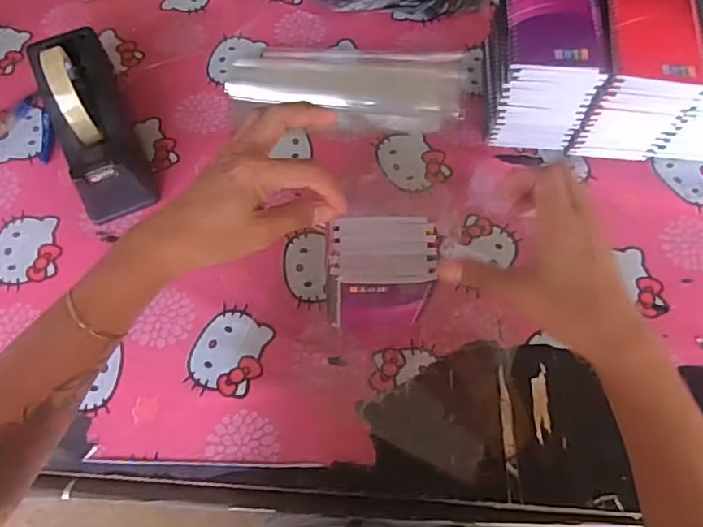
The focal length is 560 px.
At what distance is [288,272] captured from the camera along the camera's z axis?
1.976 ft

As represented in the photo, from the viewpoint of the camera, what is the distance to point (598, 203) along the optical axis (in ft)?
2.09

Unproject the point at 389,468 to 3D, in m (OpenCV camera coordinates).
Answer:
(0.034, 0.183, 0.538)

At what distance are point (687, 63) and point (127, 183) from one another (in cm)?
55.9

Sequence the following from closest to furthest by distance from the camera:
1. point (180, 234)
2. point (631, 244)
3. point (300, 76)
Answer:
point (180, 234) < point (631, 244) < point (300, 76)

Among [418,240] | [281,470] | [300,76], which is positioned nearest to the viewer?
[418,240]

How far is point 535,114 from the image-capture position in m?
0.61

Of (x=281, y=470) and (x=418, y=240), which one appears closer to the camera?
(x=418, y=240)

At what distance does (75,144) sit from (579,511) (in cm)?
60.7

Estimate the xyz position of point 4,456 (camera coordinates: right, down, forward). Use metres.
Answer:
(-0.203, 0.111, 0.336)

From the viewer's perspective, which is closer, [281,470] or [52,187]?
[281,470]

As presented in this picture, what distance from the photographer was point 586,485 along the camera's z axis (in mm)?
541

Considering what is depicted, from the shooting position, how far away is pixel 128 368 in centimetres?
56.5

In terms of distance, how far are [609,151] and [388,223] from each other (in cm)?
32.9

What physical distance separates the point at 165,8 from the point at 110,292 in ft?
1.79

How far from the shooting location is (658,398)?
350 millimetres

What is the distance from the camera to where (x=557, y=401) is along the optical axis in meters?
0.56

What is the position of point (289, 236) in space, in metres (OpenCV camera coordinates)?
(-0.069, -0.032, 0.616)

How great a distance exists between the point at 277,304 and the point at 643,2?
0.48m

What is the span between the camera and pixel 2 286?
23.30 inches

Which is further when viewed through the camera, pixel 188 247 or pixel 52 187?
pixel 52 187

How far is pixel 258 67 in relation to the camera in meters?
0.70

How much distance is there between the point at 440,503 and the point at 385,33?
1.832 feet
